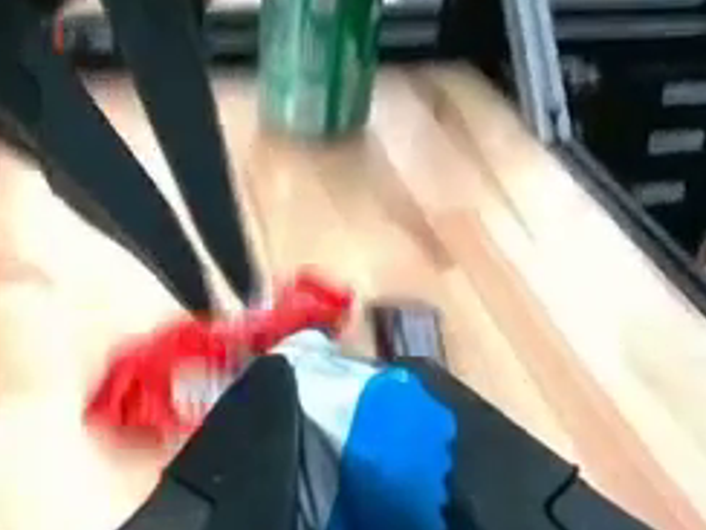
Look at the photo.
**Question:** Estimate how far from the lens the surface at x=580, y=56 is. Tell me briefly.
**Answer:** The depth of the surface at x=580, y=56 is 26.5 inches.

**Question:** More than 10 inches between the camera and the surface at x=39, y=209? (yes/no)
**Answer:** Yes

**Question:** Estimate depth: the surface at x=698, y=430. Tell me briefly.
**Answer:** The z-distance from the camera to the surface at x=698, y=430 is 14.7 inches.

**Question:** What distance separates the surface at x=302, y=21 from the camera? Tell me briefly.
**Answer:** Seen from the camera, the surface at x=302, y=21 lies at a depth of 19.3 inches.

